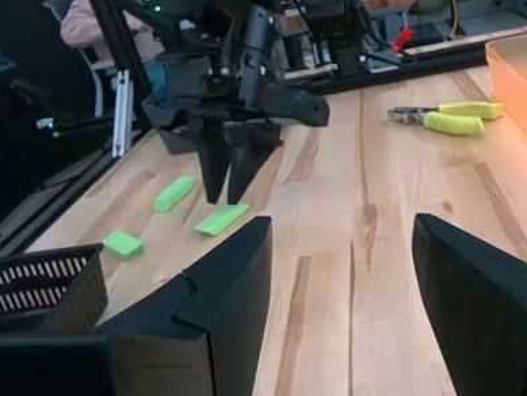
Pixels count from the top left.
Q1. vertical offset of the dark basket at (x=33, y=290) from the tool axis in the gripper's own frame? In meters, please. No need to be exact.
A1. 0.17 m down

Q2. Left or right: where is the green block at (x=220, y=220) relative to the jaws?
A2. left

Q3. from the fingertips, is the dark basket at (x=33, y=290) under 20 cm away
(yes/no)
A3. no

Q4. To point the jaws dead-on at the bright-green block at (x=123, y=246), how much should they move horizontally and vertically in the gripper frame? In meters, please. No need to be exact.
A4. 0.19 m to the left, 0.16 m down

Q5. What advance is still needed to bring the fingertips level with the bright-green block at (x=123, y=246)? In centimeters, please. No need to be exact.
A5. about 28 cm

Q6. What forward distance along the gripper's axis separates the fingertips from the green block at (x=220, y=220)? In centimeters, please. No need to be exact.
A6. about 30 cm

